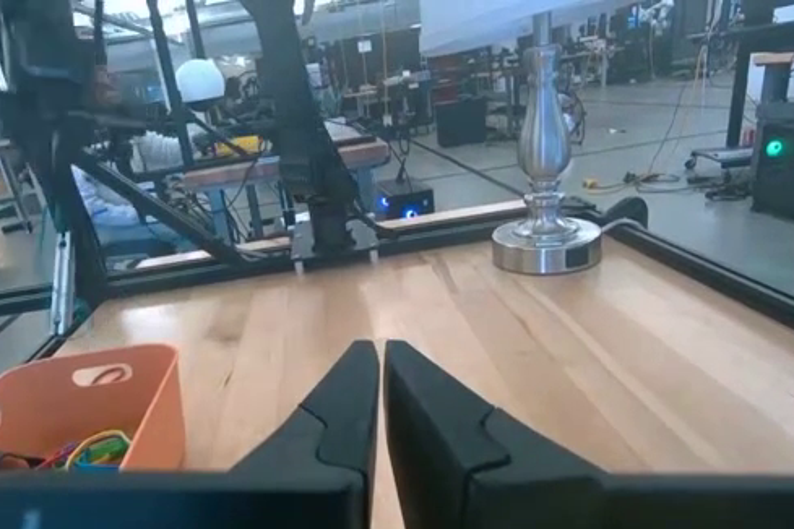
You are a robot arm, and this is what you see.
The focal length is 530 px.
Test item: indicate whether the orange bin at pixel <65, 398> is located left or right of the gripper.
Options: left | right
left
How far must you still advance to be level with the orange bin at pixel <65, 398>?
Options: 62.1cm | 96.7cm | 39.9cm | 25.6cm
25.6cm
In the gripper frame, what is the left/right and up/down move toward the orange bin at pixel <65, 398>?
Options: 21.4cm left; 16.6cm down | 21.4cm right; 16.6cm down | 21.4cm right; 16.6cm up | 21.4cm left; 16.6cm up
21.4cm left; 16.6cm down
